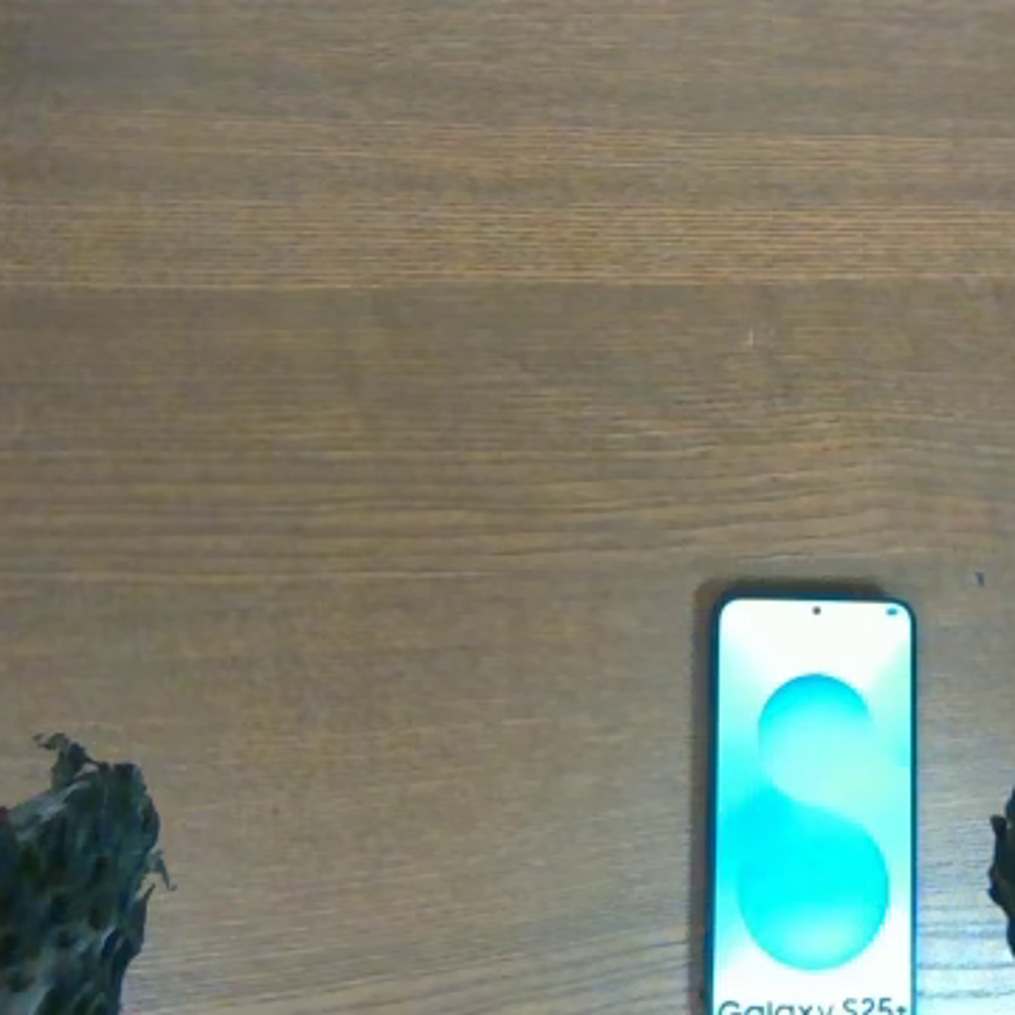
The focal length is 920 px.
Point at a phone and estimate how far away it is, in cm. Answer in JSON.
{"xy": [813, 652], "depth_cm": 33.1}
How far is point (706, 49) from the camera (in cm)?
36.1
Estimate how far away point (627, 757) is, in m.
0.328
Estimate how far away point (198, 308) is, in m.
0.325
